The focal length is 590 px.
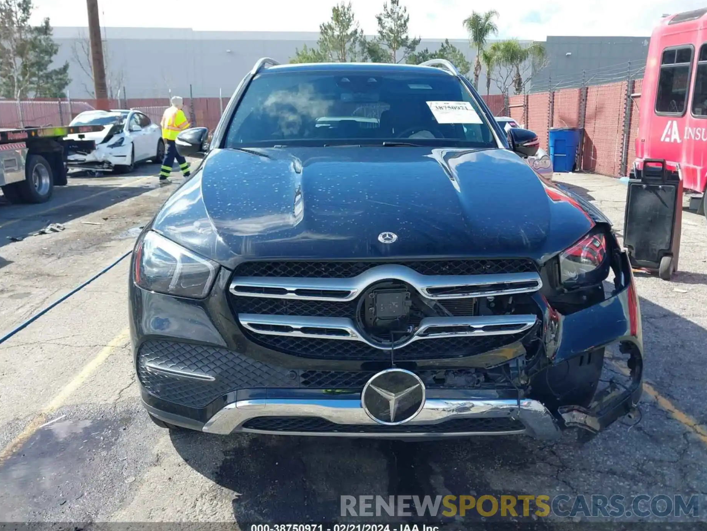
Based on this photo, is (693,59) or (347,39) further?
(347,39)

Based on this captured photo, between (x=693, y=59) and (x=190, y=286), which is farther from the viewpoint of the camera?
(x=693, y=59)

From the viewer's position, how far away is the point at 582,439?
237 cm

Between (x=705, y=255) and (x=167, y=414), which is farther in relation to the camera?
(x=705, y=255)

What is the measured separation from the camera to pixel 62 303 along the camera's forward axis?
5269 millimetres

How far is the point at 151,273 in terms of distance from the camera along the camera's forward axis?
227cm

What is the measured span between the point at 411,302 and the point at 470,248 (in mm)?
292

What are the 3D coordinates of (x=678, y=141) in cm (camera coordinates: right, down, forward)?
(507, -193, 927)

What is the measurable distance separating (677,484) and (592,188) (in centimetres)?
1028

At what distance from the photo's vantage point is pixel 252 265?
215cm

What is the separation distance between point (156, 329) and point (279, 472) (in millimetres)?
959

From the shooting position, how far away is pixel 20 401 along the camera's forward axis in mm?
3473

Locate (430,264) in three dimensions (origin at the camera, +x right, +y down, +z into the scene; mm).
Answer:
(281, -3, 2160)

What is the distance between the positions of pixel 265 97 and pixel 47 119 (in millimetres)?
27589

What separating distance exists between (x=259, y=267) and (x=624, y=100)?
538 inches

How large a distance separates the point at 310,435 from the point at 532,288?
0.99 metres

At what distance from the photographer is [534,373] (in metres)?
2.22

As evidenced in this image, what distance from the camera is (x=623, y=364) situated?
110 inches

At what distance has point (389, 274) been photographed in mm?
2106

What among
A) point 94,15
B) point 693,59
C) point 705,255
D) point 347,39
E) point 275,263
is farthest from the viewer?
point 347,39

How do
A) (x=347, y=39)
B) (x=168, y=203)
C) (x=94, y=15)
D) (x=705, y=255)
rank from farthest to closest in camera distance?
(x=347, y=39)
(x=94, y=15)
(x=705, y=255)
(x=168, y=203)

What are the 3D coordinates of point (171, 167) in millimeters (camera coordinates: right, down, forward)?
(-3974, -2124, 12902)

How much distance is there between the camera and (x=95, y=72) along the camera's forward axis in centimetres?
2275
